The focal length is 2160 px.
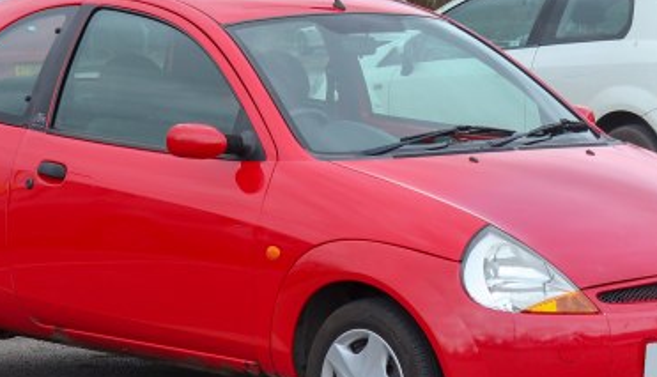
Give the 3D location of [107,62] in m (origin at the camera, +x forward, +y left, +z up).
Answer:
(7.58, 0.78, 0.44)

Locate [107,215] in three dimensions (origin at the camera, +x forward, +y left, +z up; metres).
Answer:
(7.22, 0.74, -0.09)

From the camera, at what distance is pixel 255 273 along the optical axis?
6770mm

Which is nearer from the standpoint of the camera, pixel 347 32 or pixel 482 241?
pixel 482 241

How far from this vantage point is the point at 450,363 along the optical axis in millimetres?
6242

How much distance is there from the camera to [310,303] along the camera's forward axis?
263 inches

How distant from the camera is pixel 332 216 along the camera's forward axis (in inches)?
259

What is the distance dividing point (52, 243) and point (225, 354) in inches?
33.5

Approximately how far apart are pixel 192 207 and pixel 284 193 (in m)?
0.37

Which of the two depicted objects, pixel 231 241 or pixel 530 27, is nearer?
pixel 231 241

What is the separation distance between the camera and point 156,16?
7.45 meters

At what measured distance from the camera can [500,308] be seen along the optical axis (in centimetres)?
622

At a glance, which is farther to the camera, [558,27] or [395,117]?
[558,27]

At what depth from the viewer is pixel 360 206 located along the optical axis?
6.55m

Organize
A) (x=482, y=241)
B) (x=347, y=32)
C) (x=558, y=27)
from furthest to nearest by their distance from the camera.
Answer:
(x=558, y=27) > (x=347, y=32) > (x=482, y=241)

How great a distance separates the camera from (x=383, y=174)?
263 inches

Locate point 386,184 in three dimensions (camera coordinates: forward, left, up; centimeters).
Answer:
(659, -18, 1)

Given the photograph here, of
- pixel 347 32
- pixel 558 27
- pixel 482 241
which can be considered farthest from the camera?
pixel 558 27

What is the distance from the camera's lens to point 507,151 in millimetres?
7070

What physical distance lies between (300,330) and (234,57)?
0.99m

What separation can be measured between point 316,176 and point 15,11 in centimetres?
190

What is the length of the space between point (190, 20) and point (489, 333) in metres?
1.76

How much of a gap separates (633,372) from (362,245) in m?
0.88
